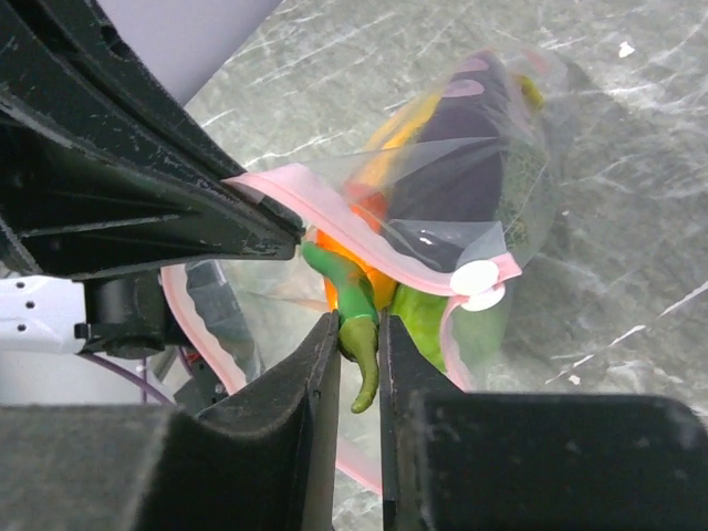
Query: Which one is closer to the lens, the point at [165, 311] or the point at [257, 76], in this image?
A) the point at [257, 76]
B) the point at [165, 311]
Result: B) the point at [165, 311]
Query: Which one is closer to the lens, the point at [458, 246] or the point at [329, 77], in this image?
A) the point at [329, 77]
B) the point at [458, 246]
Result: B) the point at [458, 246]
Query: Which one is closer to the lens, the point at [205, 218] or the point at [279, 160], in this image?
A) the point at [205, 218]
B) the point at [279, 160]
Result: A) the point at [205, 218]
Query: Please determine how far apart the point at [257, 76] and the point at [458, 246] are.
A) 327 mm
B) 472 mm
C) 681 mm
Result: B) 472 mm
